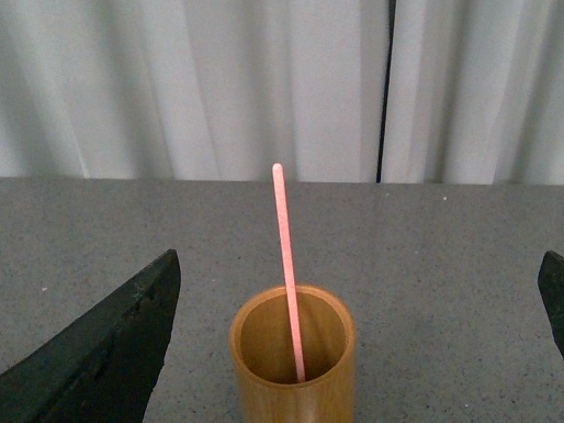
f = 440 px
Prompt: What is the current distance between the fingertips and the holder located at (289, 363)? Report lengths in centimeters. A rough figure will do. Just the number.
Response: 27

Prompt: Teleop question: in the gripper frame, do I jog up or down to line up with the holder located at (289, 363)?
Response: down

